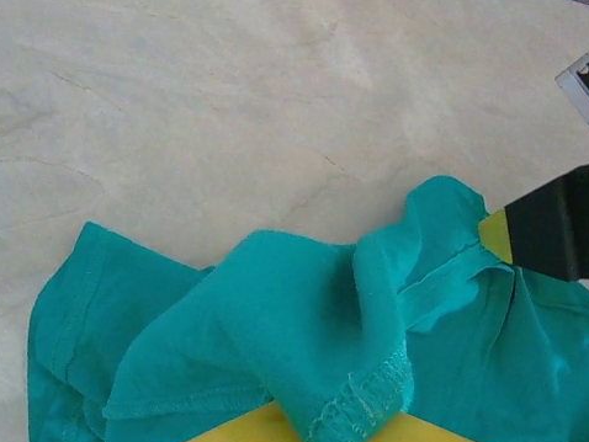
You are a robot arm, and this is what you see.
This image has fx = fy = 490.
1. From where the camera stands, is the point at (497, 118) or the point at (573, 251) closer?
the point at (573, 251)
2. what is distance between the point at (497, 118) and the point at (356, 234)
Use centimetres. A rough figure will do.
21 cm
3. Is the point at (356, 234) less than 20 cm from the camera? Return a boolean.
false
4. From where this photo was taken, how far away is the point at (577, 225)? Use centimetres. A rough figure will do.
26 cm
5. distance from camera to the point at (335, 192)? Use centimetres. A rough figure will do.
36 cm
